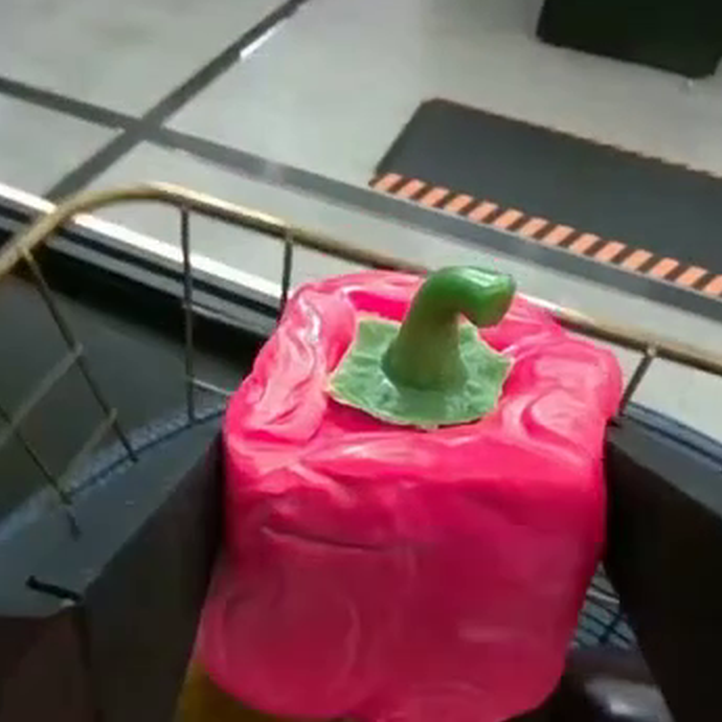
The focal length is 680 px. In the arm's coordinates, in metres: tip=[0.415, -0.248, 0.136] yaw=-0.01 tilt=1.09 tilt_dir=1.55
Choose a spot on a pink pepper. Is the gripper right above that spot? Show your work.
Pink pepper: pixel (413, 505)
Spot straight below the gripper: (421, 459)
Offset right in the image ≈ -0.003 m
Offset up in the image ≈ -0.016 m
Image right, in the arm's axes = (cos(yaw), sin(yaw)) = (cos(-0.01), sin(-0.01)) = (1.000, -0.010)
Image up, in the arm's axes = (-sin(yaw), cos(yaw)) = (0.010, 1.000)
Move = offset right × image right + offset up × image up = -0.003 × (1.000, -0.010) + (-0.016) × (0.010, 1.000) = (-0.003, -0.016) m
Target = tip + move = (0.415, -0.248) + (-0.003, -0.016) = (0.412, -0.264) m
Length of the move = √((-0.003)² + (-0.016)²) = 0.016 m
Lined up (within 0.02 m)? 0.016 < 0.02, so yes
